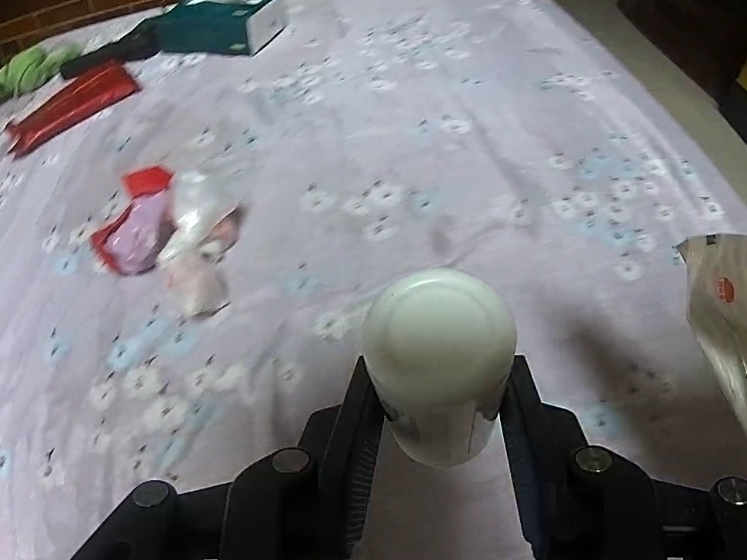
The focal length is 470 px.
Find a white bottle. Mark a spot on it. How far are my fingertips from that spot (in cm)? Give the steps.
Where the fingertips would meet: at (442, 370), depth ~ 13.1 cm
White bottle: at (440, 328), depth ~ 9.9 cm
Ahead = object depth - fingertip depth = 9.9 - 13.1 = -3.2 cm
Right of the fingertips ~ 0.0 cm
Down from the fingertips ~ -1.8 cm
Distance = sqrt(ahead**2 + right**2 + down**2) = sqrt((-3.2)**2 + 0.0**2 + (-1.8)**2) = 3.7 cm
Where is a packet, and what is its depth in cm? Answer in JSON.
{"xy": [745, 321], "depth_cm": 13.0}
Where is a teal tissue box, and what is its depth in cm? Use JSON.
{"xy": [222, 24], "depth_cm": 44.8}
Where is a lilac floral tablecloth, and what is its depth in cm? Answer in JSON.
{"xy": [446, 105], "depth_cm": 43.2}
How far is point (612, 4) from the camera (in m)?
2.883
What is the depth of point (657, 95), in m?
2.040
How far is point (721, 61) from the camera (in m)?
2.119
